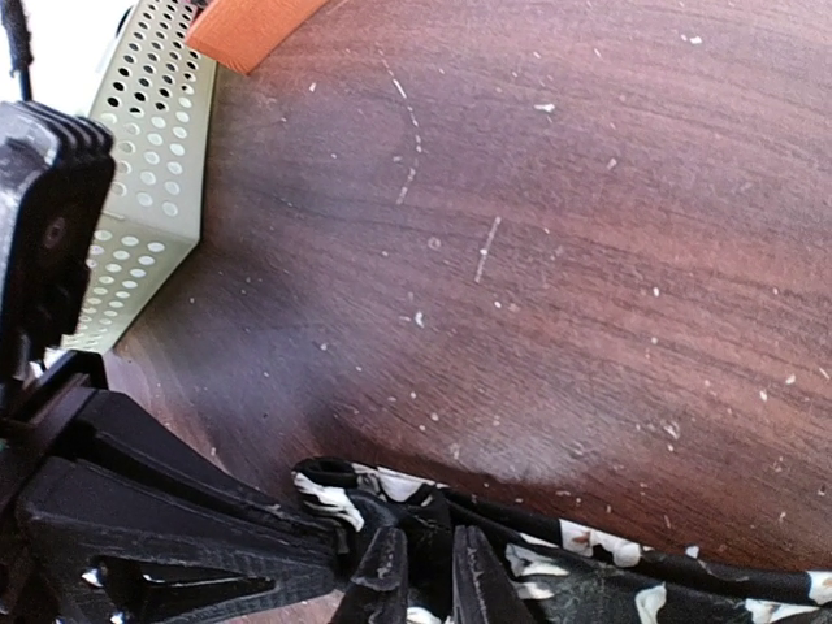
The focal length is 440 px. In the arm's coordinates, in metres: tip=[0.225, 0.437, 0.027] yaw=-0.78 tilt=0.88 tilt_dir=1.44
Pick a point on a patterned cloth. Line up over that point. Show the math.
Patterned cloth: pixel (576, 575)
Where the gripper would land: (431, 545)
Gap right in the picture ≈ 0.033 m
Gap up in the picture ≈ -0.004 m
Picture right, in the arm's axes = (cos(yaw), sin(yaw)) = (cos(-0.78), sin(-0.78)) = (0.711, -0.703)
Picture up, in the arm's axes = (-sin(yaw), cos(yaw)) = (0.703, 0.711)
Move = gap right × picture right + gap up × picture up = 0.033 × (0.711, -0.703) + (-0.004) × (0.703, 0.711) = (0.021, -0.026) m
Goal = tip + move = (0.225, 0.437) + (0.021, -0.026) = (0.246, 0.411) m
Distance to move = √(0.021² + (-0.026)²) = 0.033 m
Lined up before moving (within 0.02 m)? 0.033 ≥ 0.02, so no
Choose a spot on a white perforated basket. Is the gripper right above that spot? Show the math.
White perforated basket: pixel (154, 94)
Where the gripper would land: (431, 545)
Gap right in the picture ≈ -0.171 m
Gap up in the picture ≈ 0.212 m
Picture right, in the arm's axes = (cos(yaw), sin(yaw)) = (cos(-0.78), sin(-0.78)) = (0.711, -0.703)
Picture up, in the arm's axes = (-sin(yaw), cos(yaw)) = (0.703, 0.711)
Move = gap right × picture right + gap up × picture up = -0.171 × (0.711, -0.703) + 0.212 × (0.703, 0.711) = (0.027, 0.271) m
Goal = tip + move = (0.225, 0.437) + (0.027, 0.271) = (0.252, 0.708) m
Distance to move = √(0.027² + 0.271²) = 0.272 m
Lined up (within 0.02 m)? 0.272 ≥ 0.02, so no
